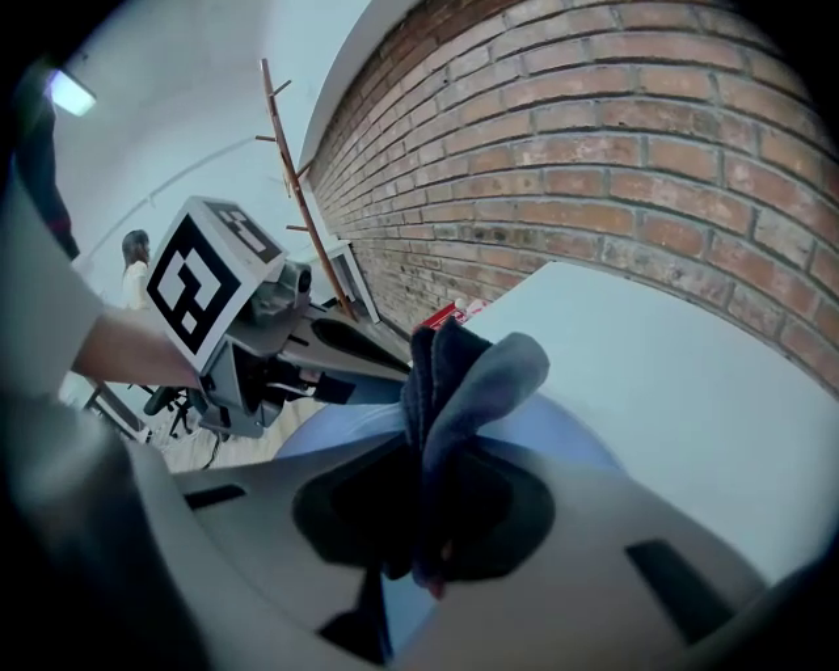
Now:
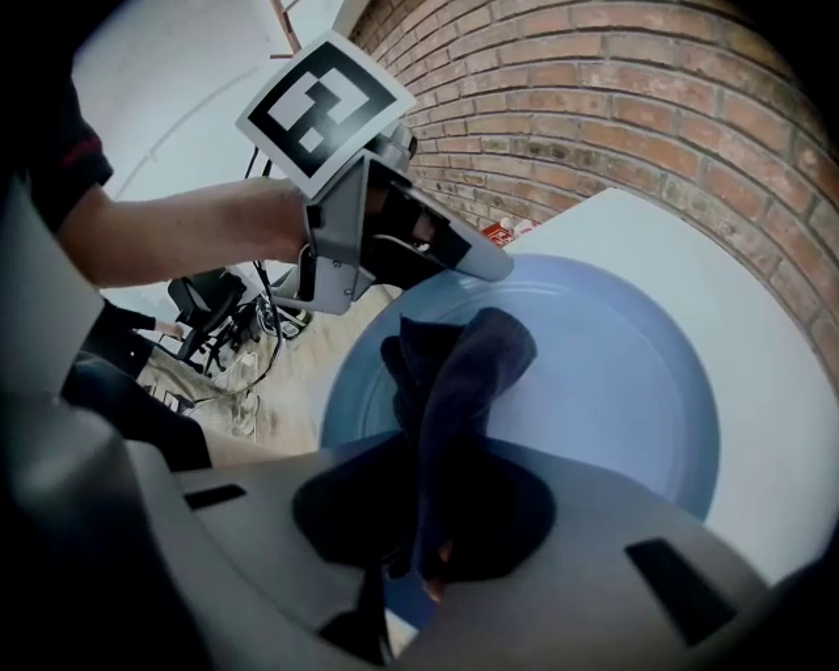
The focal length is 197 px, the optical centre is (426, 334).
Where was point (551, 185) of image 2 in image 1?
[496, 266]
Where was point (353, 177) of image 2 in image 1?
[225, 356]
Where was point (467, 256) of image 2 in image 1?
[354, 393]
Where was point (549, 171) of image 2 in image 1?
[493, 253]
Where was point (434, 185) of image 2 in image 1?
[399, 267]
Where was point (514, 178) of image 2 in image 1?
[464, 262]
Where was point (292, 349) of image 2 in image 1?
hidden
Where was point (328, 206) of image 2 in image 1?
[214, 375]
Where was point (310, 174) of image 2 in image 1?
[194, 352]
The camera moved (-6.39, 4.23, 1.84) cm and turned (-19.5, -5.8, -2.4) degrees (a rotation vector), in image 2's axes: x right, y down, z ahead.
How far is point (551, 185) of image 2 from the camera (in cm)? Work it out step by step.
In image 1: (496, 266)
Lens distortion: too large to triangulate
Depth ≈ 37.3 cm
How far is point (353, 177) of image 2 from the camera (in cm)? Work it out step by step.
In image 1: (225, 356)
Lens distortion: too large to triangulate
Depth ≈ 6.4 cm
